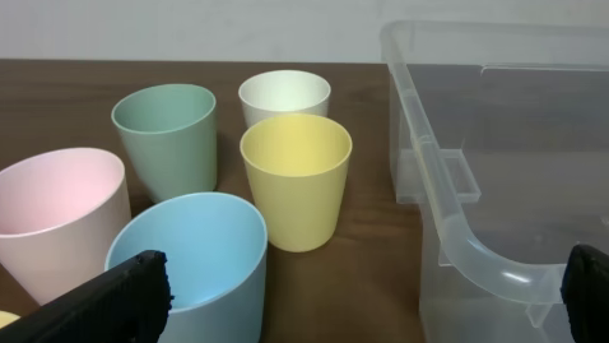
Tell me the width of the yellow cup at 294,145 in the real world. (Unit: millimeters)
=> approx. 65 mm
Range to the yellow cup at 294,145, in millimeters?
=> approx. 328 mm
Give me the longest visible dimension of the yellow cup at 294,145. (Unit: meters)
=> approx. 0.100 m
